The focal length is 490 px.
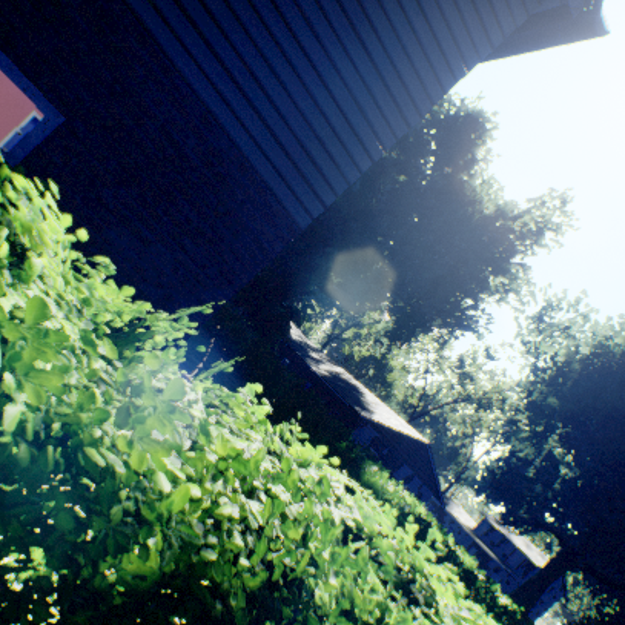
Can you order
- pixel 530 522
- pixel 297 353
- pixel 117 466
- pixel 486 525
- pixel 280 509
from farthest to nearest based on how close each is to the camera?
pixel 486 525 → pixel 530 522 → pixel 297 353 → pixel 280 509 → pixel 117 466

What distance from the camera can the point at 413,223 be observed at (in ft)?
126

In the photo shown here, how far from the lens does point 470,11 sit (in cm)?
503

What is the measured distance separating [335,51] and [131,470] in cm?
442

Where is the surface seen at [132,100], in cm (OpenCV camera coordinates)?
(-149, -173, 402)

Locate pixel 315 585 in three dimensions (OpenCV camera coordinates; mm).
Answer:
(7, 1013, 1777)

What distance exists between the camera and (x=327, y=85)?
466cm

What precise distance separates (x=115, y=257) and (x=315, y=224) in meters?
35.7

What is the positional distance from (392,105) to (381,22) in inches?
27.9

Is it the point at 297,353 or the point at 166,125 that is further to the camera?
the point at 297,353

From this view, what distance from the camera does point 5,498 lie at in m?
1.08

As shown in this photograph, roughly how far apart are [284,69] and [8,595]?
435 cm

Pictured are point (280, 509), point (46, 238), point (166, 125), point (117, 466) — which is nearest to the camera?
point (117, 466)

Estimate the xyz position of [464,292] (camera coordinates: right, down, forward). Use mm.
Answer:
(11096, -1376, 37561)

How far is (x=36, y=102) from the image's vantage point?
3.73m

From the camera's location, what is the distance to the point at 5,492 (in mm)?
1107

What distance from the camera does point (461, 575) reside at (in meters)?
13.6

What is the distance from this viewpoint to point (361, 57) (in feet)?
15.5

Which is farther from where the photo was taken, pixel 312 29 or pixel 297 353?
pixel 297 353

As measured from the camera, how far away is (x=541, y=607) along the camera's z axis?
236ft

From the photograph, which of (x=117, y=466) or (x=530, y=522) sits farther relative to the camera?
(x=530, y=522)

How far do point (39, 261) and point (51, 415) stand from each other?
393mm

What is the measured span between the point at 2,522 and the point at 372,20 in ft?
16.1
